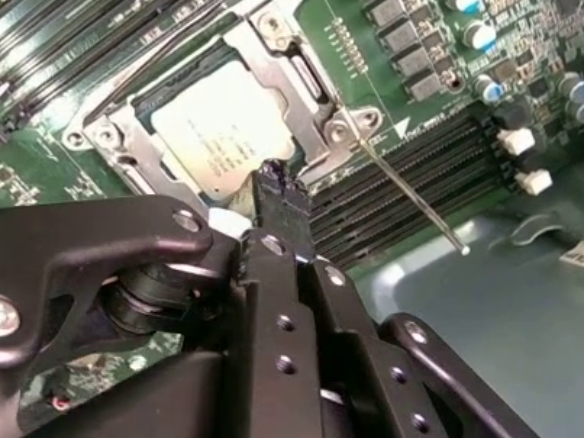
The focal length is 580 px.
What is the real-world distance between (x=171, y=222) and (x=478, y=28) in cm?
13.8

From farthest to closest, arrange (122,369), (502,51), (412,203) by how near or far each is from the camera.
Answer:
(122,369), (412,203), (502,51)

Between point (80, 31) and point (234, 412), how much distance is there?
0.16 m

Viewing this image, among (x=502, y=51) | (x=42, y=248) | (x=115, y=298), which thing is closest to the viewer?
(x=42, y=248)

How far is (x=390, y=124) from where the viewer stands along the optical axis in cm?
22.1

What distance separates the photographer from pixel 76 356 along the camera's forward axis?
0.10 m

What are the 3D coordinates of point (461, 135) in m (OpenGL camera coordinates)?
(0.063, 0.031, -0.224)

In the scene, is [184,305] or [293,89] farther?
[293,89]

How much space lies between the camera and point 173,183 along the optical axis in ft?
0.70

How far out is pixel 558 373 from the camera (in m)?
0.18

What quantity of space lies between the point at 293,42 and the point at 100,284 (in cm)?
12.8

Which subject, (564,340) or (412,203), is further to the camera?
(412,203)

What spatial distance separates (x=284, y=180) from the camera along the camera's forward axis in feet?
0.55

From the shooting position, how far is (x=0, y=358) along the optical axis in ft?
0.20

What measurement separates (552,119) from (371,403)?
0.18m

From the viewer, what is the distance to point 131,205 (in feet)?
0.36

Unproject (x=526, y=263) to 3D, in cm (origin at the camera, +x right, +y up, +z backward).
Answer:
(8.7, -1.7, -22.3)

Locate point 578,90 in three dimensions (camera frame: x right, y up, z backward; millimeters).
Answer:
(100, 45, -215)

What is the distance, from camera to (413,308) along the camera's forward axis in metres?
0.23

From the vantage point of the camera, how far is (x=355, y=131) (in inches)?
8.53

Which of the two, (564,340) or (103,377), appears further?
(103,377)

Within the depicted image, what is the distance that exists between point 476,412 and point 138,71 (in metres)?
0.15

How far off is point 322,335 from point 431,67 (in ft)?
0.44
